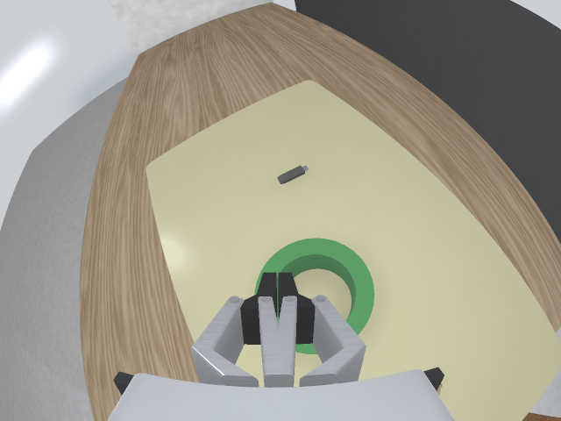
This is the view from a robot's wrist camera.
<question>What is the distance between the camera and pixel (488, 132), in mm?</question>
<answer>405 millimeters.</answer>
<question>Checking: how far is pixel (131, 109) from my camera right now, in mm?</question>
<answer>594 millimeters.</answer>
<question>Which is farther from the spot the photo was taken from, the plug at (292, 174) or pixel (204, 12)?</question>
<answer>Pixel (204, 12).</answer>
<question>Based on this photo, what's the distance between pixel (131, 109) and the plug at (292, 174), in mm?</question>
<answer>579 millimeters.</answer>
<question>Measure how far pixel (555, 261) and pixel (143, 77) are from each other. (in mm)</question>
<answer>1182 millimeters.</answer>
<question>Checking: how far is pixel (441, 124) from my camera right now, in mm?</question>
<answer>346 millimeters.</answer>
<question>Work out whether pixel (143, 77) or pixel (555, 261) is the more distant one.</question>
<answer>Pixel (143, 77).</answer>
